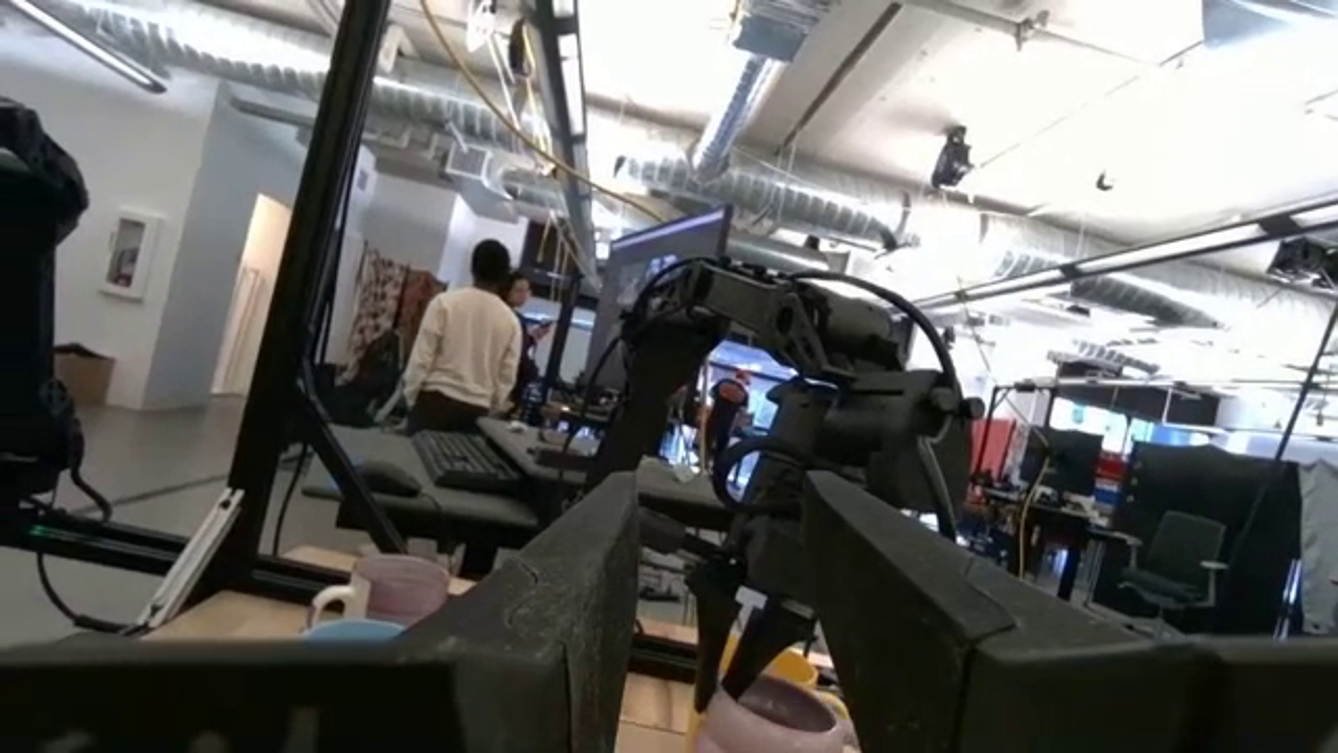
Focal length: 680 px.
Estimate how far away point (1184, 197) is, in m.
3.755
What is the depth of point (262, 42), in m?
4.076
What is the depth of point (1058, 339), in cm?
506.5
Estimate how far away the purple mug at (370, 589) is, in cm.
57.1
